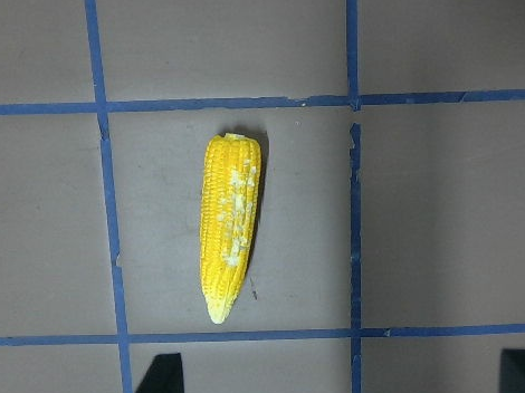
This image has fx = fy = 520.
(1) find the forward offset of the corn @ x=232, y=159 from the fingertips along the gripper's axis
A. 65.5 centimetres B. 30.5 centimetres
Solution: B. 30.5 centimetres
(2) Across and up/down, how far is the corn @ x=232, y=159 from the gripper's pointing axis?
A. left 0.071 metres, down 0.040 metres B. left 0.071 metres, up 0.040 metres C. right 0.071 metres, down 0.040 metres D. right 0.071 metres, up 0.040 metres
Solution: B. left 0.071 metres, up 0.040 metres
